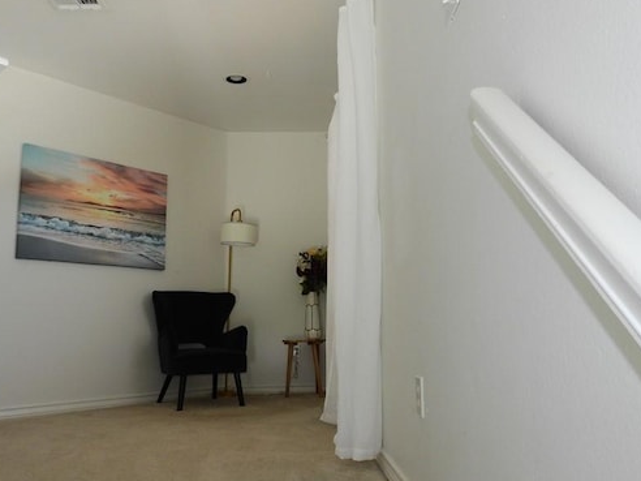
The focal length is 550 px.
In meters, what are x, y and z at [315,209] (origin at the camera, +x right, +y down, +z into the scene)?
(-0.04, -0.29, 5.11)

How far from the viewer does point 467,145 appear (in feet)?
3.96

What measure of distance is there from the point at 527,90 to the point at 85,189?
12.2 ft

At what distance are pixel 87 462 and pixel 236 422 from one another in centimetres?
106

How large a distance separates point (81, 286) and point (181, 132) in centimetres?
157

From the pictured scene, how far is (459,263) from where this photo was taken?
4.13ft

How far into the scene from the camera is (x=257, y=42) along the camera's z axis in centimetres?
352

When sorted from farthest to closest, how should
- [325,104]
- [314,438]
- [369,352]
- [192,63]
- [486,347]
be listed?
1. [325,104]
2. [192,63]
3. [314,438]
4. [369,352]
5. [486,347]

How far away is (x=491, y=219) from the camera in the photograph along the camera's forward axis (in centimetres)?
106

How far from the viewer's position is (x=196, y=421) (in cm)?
328

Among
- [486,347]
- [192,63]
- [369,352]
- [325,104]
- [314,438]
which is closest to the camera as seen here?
[486,347]

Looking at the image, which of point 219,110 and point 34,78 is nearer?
point 34,78

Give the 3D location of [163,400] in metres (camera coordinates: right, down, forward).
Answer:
(-1.21, 1.24, 4.23)

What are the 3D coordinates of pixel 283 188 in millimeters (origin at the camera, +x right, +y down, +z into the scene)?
(-345, -483, 5098)

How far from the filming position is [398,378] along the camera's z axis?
76.0 inches

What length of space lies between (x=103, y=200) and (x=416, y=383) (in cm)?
320

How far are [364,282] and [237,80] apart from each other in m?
2.38

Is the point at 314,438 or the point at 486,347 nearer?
the point at 486,347

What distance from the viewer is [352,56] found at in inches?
98.1

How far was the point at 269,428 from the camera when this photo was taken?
3.01 meters

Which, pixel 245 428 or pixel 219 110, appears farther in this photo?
pixel 219 110

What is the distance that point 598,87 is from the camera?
2.33ft

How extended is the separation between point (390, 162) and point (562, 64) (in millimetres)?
1291
